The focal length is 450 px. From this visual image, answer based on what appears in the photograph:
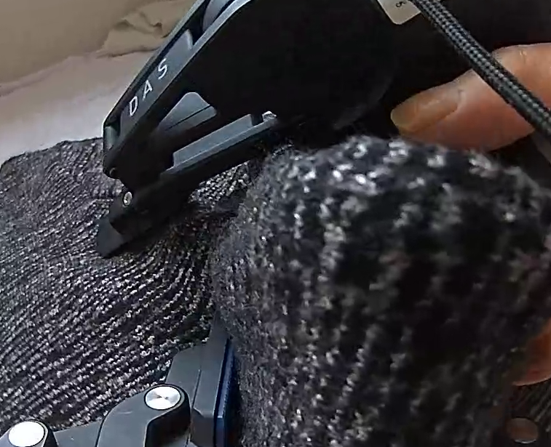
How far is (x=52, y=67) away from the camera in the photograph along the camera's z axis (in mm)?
744

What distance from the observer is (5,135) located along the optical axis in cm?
54.8

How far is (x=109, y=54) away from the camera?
29.30 inches

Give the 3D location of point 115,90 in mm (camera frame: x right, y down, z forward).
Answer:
(-231, -190, 596)

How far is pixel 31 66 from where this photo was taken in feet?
2.42

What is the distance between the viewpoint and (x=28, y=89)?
0.68 meters

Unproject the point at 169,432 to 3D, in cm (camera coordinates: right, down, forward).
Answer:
(-2.0, 4.1, 7.9)

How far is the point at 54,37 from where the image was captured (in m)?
0.73

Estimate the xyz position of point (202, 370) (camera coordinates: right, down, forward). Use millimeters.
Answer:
(-16, 32, 93)

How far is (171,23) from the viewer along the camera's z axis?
730 mm

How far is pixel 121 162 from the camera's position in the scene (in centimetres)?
14.7

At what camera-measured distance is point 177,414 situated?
0.264ft
